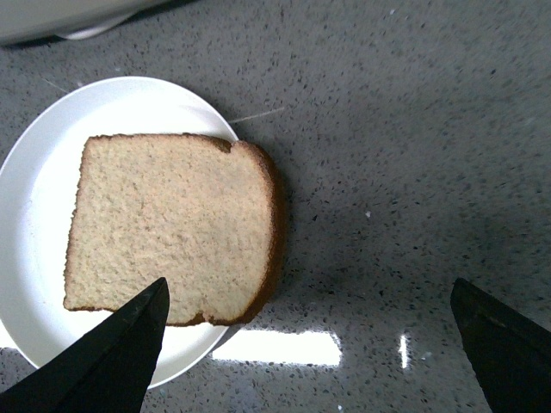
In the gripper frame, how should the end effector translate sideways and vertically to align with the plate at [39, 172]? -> left by 16.8 centimeters; down by 2.3 centimeters
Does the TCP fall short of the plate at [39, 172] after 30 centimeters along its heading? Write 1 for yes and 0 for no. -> 0
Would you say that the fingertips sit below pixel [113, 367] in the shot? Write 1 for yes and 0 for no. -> 0
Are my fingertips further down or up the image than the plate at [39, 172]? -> down
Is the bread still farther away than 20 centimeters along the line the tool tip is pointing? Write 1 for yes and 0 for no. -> 0
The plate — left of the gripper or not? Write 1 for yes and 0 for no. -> 1
